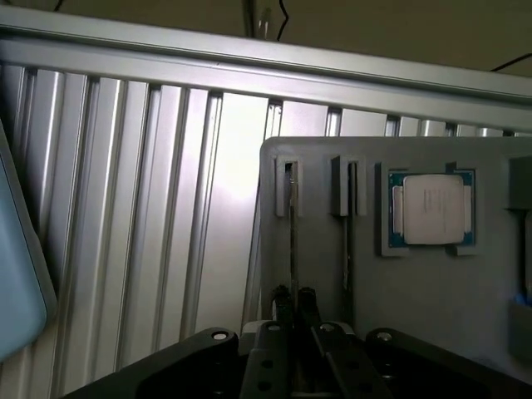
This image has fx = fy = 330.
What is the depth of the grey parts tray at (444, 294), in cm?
21.4
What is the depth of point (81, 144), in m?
0.210
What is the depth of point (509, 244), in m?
0.210
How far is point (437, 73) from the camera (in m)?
0.214
